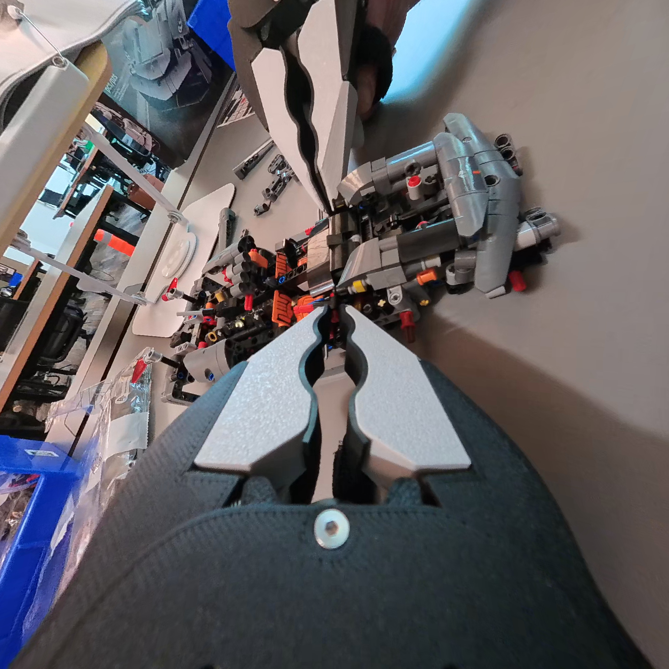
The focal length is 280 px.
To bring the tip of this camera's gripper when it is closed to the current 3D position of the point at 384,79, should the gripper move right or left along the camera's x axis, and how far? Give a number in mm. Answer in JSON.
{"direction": "right", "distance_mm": 35}

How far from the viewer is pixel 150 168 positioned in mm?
3984

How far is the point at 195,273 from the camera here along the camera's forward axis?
353 mm

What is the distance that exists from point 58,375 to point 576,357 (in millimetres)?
5063

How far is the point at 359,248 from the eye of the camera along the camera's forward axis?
0.440ft

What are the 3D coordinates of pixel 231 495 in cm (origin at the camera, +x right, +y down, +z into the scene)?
(-2.1, 3.3, 5.8)

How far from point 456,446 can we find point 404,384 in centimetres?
2.2

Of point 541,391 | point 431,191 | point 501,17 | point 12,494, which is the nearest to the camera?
point 541,391

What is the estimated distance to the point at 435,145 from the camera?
0.14 metres

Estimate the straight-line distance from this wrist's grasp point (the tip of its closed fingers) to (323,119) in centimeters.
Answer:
10.8

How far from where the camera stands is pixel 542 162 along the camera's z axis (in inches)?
5.72

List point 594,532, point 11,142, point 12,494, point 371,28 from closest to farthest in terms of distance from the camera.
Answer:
point 594,532, point 371,28, point 11,142, point 12,494

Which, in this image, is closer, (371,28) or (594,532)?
(594,532)

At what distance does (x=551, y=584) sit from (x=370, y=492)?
4.15 inches

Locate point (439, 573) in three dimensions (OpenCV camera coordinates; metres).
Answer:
(0.016, 0.037, 0.044)

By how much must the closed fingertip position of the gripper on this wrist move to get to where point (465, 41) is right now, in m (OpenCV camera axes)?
(0.098, -0.204, 0.059)

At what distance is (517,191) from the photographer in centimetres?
12.1

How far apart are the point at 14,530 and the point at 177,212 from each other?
1.378 feet

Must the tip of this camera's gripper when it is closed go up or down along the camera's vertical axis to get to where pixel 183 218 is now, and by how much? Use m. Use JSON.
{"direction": "up", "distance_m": 0.158}

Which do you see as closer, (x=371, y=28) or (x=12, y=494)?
(x=371, y=28)

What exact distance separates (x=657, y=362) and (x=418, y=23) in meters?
0.34

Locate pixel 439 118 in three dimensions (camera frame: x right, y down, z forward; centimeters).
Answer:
(7.5, -15.4, 20.0)

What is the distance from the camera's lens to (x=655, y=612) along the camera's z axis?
8.1cm

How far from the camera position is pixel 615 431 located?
3.87 inches

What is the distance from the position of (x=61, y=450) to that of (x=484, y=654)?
1.996 feet

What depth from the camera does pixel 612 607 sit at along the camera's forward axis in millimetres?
86

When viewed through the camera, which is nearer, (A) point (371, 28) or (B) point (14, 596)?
(A) point (371, 28)
